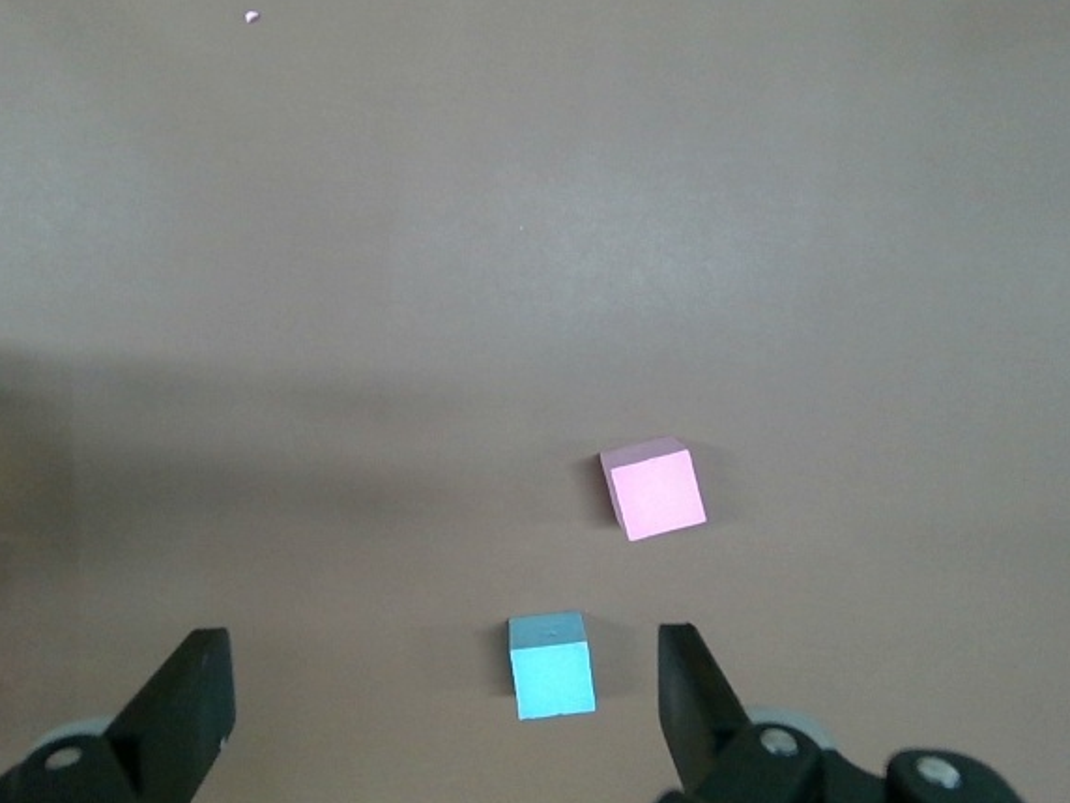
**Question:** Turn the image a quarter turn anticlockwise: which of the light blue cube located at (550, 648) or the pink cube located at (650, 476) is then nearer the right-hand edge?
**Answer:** the light blue cube

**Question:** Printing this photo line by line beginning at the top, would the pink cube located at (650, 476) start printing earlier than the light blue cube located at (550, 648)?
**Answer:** yes

